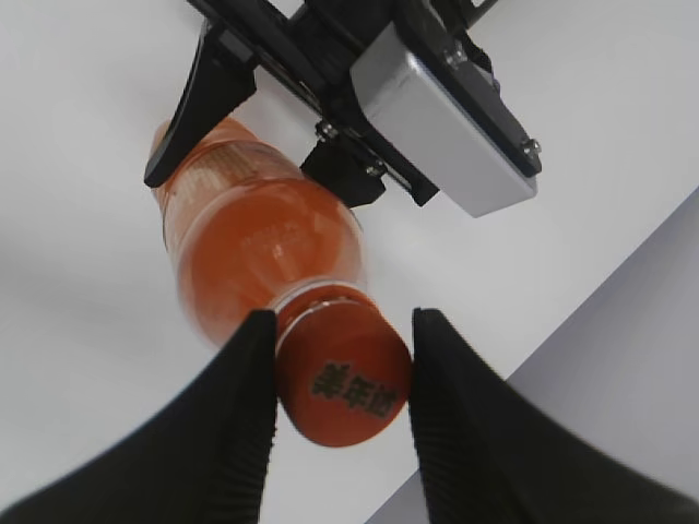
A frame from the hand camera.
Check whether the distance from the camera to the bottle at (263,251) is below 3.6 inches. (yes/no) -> No.
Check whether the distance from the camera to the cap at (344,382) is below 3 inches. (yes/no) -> No.
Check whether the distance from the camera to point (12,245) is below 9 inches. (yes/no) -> No.
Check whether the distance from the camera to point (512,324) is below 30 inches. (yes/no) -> Yes.
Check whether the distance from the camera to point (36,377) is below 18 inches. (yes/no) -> Yes.
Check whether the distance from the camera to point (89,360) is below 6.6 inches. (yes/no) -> No.
